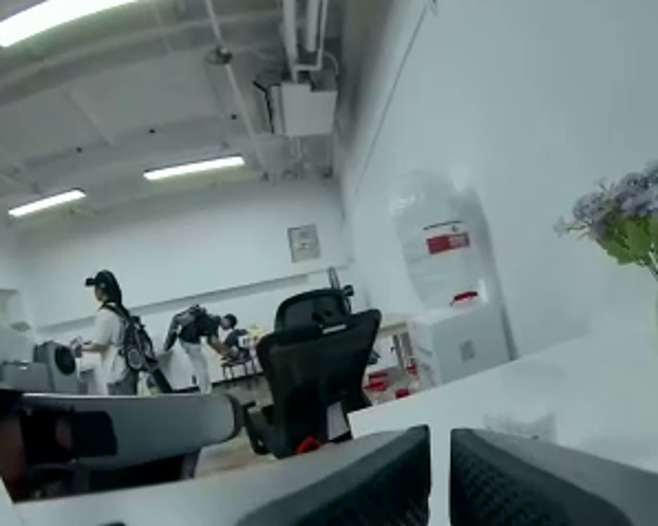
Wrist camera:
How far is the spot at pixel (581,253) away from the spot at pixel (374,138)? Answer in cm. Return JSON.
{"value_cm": 229.3}
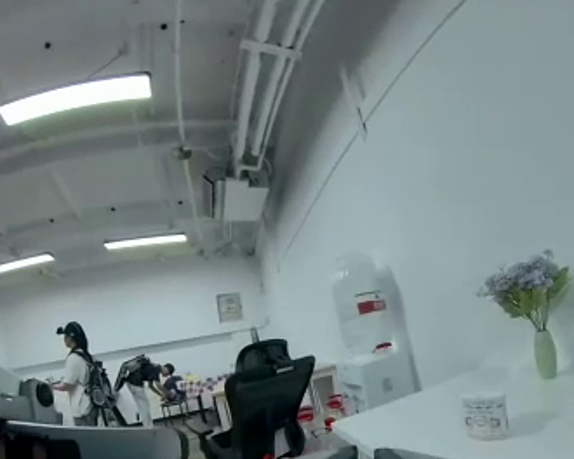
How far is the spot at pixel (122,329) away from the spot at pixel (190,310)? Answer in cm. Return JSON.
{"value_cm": 136.5}
